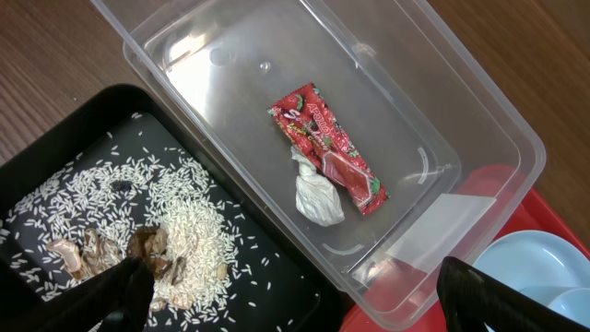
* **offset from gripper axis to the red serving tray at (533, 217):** Right 10.4 inches; down 4.9 inches.
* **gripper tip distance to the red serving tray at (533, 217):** 14.0 inches.
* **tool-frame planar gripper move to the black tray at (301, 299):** Right 0.2 inches; down 6.3 inches.
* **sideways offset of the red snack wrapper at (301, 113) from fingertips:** Right 0.2 inches.
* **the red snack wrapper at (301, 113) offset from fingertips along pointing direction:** 8.0 inches.
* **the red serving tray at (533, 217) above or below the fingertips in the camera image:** Above.
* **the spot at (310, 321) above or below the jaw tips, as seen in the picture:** Below.
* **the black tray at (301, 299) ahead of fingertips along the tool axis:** 4.9 inches.
